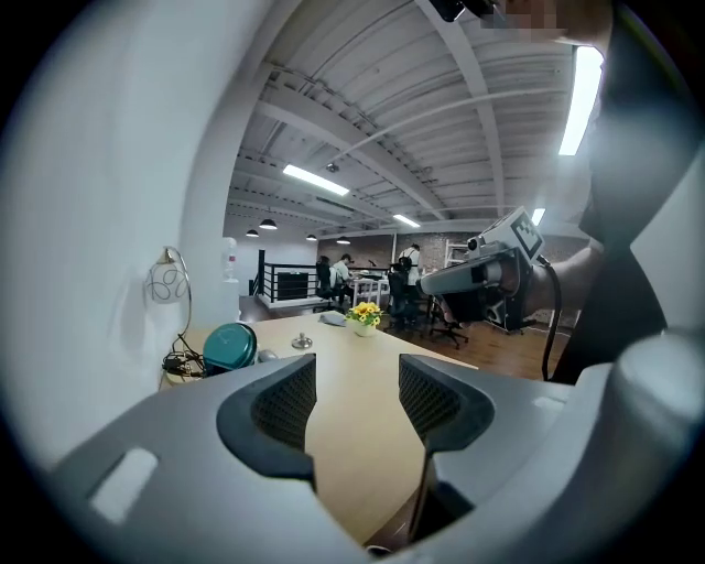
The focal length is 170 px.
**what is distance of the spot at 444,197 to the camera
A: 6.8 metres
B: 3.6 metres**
B

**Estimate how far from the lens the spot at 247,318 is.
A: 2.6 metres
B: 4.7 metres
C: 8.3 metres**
A

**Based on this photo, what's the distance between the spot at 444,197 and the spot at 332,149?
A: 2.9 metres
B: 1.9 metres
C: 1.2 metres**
A

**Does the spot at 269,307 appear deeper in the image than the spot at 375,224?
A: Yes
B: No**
B

